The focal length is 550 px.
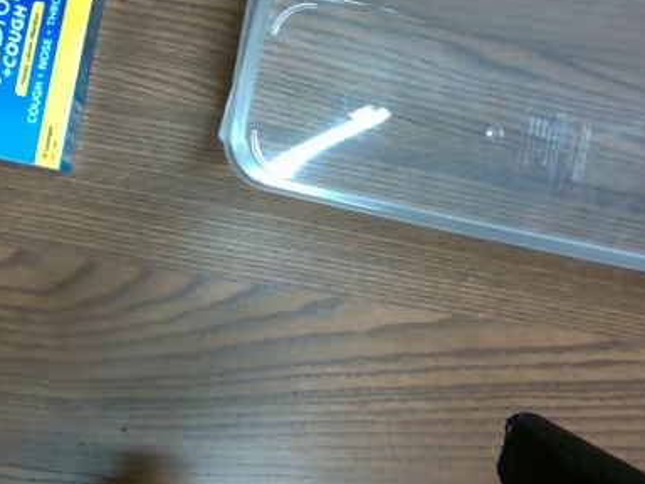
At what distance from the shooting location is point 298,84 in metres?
0.312

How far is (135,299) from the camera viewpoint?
294mm

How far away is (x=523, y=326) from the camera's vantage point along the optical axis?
35.3 cm

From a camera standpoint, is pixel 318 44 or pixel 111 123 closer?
pixel 111 123

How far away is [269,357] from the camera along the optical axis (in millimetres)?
314

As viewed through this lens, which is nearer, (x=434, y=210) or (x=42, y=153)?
(x=42, y=153)

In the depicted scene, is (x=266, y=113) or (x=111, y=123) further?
(x=266, y=113)

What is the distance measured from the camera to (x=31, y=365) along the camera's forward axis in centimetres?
28.0

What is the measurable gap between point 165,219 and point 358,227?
4.38 inches

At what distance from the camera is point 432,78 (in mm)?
332

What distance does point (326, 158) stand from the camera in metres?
0.318

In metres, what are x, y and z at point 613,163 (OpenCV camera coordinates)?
(0.176, -0.048, 0.363)

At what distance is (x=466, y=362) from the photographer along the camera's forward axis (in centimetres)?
34.4

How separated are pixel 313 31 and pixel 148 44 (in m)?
0.093

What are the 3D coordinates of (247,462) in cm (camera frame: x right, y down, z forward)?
(-4.4, 12.8, 31.3)

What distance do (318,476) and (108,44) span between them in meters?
0.275

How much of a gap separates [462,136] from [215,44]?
0.505 feet

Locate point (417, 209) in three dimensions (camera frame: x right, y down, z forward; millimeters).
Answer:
(54, -19, 333)

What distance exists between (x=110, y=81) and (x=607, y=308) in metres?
0.327

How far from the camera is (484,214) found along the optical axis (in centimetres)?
34.3

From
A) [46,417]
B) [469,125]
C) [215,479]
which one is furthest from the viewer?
[469,125]

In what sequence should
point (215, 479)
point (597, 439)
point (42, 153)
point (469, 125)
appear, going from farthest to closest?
1. point (597, 439)
2. point (469, 125)
3. point (215, 479)
4. point (42, 153)

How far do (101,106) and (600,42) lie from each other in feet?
0.985
